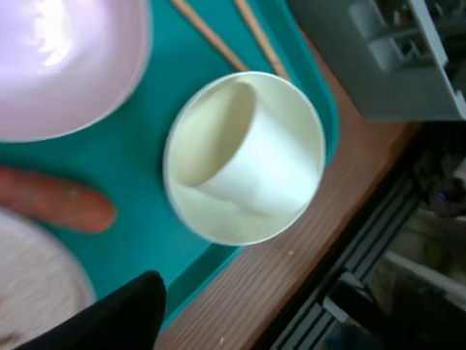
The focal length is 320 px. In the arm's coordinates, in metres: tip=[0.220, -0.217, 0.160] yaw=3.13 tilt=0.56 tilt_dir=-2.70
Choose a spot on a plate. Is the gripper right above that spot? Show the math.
Plate: pixel (223, 223)
Spot straight below the gripper: (181, 189)
Error right in the image ≈ 0.029 m
Error up in the image ≈ -0.030 m
Image right, in the arm's axes = (cos(yaw), sin(yaw)) = (cos(3.13), sin(3.13)) = (-1.000, 0.012)
Image up, in the arm's axes = (-sin(yaw), cos(yaw)) = (-0.012, -1.000)
Move = error right × image right + error up × image up = 0.029 × (-1.000, 0.012) + (-0.030) × (-0.012, -1.000) = (-0.029, 0.030) m
Goal = tip + move = (0.220, -0.217) + (-0.029, 0.030) = (0.191, -0.187) m
Distance to move = √((-0.029)² + 0.030²) = 0.042 m
Lined up (within 0.02 m)? 0.042 ≥ 0.02, so no
